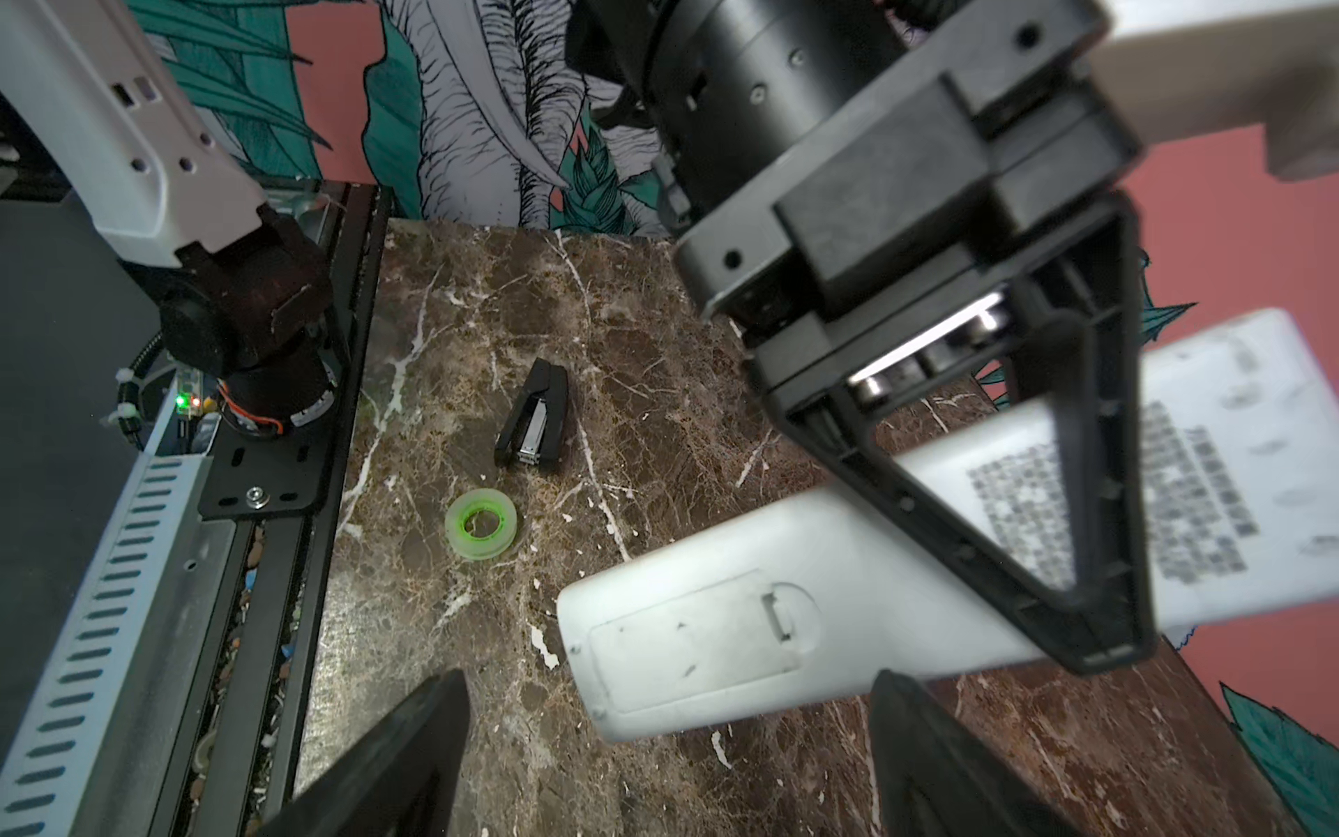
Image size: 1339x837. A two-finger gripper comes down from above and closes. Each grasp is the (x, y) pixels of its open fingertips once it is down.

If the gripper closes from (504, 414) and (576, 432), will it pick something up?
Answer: Yes

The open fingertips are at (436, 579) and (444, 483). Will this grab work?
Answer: No

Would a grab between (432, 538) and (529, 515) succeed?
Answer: Yes

